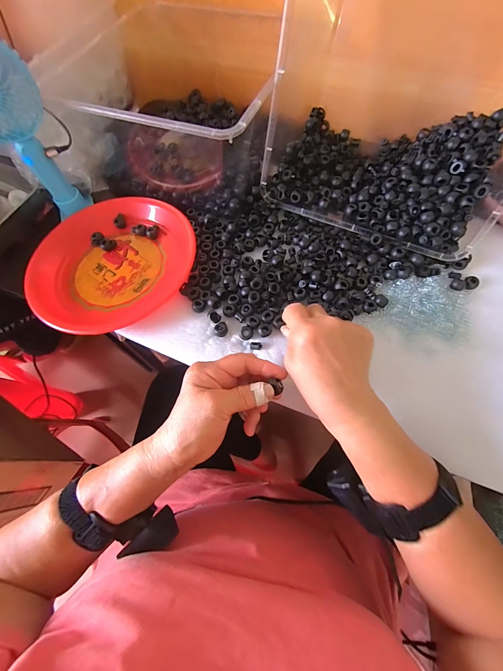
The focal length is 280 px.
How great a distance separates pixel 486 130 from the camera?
0.363m

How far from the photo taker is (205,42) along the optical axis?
494 millimetres

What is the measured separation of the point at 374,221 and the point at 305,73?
24.0cm

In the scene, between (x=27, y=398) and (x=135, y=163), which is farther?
(x=27, y=398)

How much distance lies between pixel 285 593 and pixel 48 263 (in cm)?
48.8

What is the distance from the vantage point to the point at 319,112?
434 mm

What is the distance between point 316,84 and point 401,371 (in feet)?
1.411

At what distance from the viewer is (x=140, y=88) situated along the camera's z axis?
575 mm

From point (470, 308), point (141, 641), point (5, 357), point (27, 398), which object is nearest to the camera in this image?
point (141, 641)

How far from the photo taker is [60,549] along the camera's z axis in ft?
0.864

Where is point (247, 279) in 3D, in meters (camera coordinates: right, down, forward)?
(-0.006, -0.075, 0.373)

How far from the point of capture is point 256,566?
0.261 metres

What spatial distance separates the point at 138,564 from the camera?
0.243 metres

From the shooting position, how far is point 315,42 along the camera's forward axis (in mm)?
380

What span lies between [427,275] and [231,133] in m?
0.301

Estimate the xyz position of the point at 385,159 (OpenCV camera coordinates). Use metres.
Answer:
(0.206, -0.272, 0.434)

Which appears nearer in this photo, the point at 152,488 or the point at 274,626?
the point at 274,626

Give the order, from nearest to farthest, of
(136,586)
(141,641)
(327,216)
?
(141,641) → (136,586) → (327,216)

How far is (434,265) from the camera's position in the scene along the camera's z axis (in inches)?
15.10

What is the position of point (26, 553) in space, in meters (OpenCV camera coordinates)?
(-0.201, 0.194, 0.253)

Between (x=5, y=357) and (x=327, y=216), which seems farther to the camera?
(x=5, y=357)

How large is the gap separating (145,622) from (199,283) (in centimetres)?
32.7

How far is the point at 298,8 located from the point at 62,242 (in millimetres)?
438
